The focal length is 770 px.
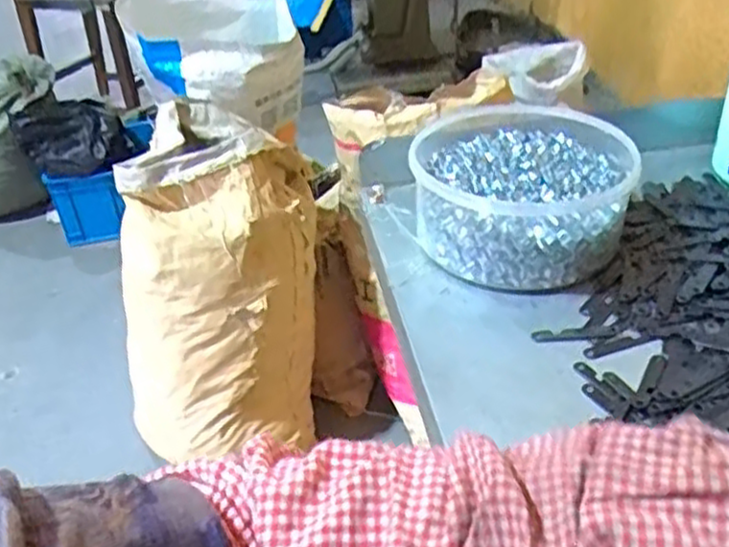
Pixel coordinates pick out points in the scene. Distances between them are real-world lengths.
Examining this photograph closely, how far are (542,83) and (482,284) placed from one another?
71.33 inches

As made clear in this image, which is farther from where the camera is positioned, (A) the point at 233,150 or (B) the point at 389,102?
(B) the point at 389,102

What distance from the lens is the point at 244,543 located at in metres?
0.28

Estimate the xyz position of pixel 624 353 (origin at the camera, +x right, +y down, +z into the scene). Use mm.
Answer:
(151, 47, 448)

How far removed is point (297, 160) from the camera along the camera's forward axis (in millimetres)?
1385

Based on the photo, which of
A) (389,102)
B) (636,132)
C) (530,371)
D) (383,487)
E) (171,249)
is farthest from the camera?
(389,102)

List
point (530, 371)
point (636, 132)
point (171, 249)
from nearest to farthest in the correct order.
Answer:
point (530, 371) → point (636, 132) → point (171, 249)

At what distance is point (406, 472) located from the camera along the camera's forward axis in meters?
0.28

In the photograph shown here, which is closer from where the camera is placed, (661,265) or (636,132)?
(661,265)

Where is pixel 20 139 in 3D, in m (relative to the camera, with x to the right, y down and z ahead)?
(-0.878, -0.341, 1.967)

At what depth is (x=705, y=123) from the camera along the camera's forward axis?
651 mm

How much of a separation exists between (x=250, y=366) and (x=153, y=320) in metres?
0.17

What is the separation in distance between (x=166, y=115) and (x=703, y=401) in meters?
1.12

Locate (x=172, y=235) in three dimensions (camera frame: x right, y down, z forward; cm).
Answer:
(-30.2, -6.0, 121.1)

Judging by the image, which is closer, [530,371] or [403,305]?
[530,371]

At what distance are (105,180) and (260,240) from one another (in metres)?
1.14

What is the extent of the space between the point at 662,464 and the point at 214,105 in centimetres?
135.2

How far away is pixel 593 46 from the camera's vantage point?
271.4 centimetres

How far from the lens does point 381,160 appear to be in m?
0.62

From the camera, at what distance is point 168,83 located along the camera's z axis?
1556 mm

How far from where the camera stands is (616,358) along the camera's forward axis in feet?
1.46

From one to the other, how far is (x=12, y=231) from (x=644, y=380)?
2.28 metres

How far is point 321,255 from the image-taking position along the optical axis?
1.59 metres
